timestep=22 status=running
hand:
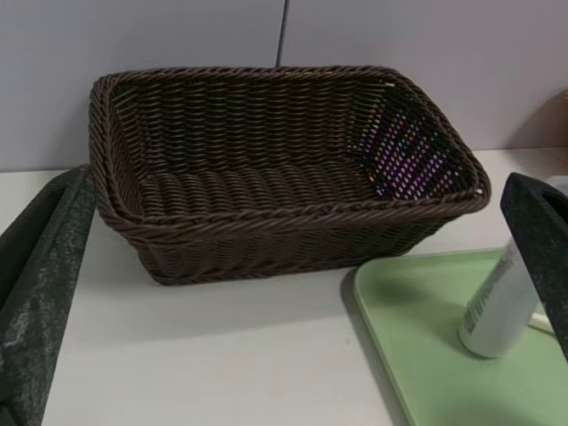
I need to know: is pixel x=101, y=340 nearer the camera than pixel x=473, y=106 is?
yes
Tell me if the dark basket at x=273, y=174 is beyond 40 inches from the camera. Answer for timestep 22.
no
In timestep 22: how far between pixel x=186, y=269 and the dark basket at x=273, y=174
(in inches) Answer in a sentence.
The real-world distance between pixel x=186, y=269 and the dark basket at x=273, y=174 is approximately 6.5 inches.
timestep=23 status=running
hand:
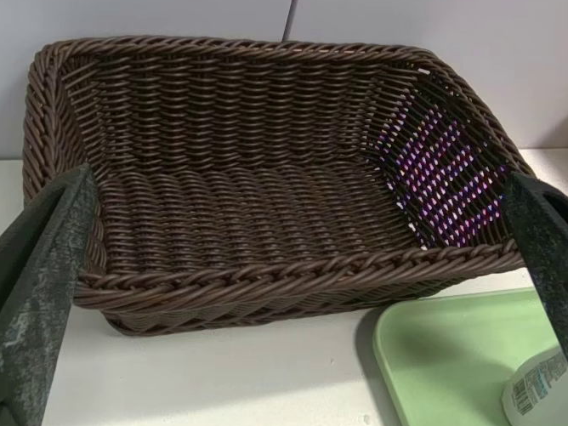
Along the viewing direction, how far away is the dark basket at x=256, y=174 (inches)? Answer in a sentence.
The distance between the lens and the dark basket at x=256, y=174 is 17.1 inches.
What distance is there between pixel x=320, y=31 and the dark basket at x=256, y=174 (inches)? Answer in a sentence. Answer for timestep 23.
The segment joining pixel x=320, y=31 and the dark basket at x=256, y=174 has a length of 4.6 inches.
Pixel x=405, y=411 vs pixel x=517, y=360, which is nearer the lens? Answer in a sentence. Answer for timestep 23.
Between pixel x=405, y=411 and pixel x=517, y=360, the lens is nearest to pixel x=405, y=411.
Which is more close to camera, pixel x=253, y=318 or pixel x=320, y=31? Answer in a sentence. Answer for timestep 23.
Looking at pixel x=253, y=318 and pixel x=320, y=31, what sits nearer the lens is pixel x=253, y=318.
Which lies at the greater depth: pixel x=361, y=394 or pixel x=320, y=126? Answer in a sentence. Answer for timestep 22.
For pixel x=361, y=394 versus pixel x=320, y=126, the deeper object is pixel x=320, y=126.
